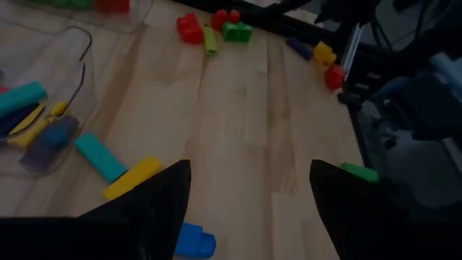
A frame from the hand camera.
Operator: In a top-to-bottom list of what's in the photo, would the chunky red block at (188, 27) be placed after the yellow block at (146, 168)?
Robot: No.
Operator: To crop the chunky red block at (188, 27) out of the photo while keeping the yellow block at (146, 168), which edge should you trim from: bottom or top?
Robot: Top.
